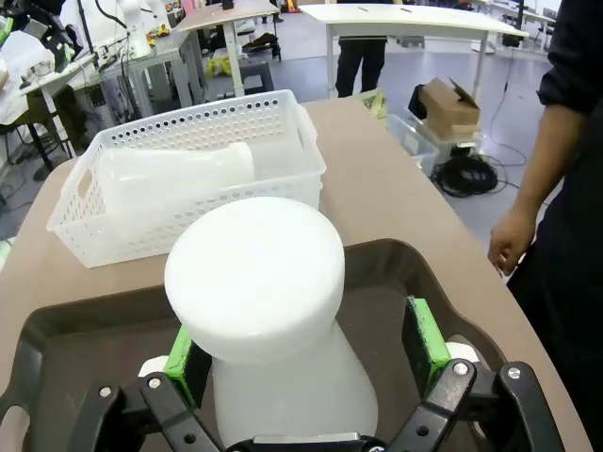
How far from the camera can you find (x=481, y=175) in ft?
5.714

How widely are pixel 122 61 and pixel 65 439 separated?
2.025 meters

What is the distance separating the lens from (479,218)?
153.6 centimetres

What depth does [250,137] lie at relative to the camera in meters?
0.470

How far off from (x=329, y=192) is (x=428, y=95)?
1.767 metres

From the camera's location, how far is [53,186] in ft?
1.565

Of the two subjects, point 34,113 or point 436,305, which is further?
point 34,113

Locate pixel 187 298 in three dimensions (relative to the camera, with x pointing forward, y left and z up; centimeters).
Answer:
(8.2, 2.9, -1.6)

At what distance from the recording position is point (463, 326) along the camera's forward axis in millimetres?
227

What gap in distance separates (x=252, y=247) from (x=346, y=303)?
20.7cm

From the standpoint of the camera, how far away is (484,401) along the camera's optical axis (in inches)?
3.14

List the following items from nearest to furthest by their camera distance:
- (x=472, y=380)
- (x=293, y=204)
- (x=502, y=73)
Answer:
(x=472, y=380) → (x=293, y=204) → (x=502, y=73)

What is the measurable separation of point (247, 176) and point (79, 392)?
0.284m

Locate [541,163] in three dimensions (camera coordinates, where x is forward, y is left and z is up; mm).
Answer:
(382, -329, 98)

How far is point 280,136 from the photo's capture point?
18.70 inches

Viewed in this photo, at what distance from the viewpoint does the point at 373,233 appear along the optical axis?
34.2cm

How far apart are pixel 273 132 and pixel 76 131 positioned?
7.704 ft

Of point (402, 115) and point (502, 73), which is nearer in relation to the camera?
point (402, 115)

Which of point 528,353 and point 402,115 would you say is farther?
point 402,115

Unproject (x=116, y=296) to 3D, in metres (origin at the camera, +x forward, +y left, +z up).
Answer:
(0.271, 0.167, -0.055)

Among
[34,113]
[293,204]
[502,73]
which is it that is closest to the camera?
[293,204]

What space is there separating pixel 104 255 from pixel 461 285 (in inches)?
14.27

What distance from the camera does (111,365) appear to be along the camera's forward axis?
0.819 feet
